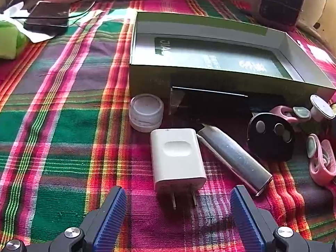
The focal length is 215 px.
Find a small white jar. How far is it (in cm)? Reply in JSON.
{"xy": [145, 112], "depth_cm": 16.0}
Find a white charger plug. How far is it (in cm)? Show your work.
Location: (176, 159)
Edges: (153, 170), (203, 163)
Apparent size = √((203 − 153)² + (170 − 163)²) = 50 px
Real size ≈ 3.3 cm
Distance from the camera = focal length × real size ÷ apparent size = 215 × 3.3 ÷ 50 = 14.2 cm
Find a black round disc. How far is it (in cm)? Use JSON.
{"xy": [270, 137], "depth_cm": 16.6}
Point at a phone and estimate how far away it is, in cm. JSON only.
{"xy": [47, 17], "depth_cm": 25.9}
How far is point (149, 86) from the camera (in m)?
0.183
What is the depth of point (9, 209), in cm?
11.0
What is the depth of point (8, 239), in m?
0.097
